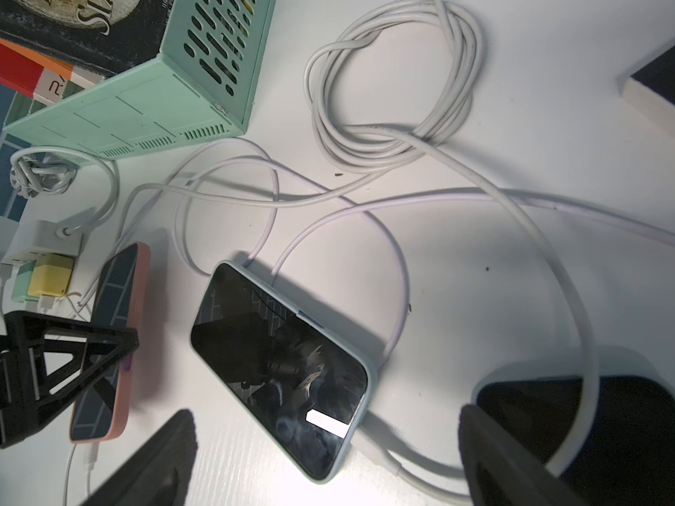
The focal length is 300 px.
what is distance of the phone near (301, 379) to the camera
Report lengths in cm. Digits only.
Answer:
18.5
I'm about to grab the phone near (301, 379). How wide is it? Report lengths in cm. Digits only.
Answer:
7.0
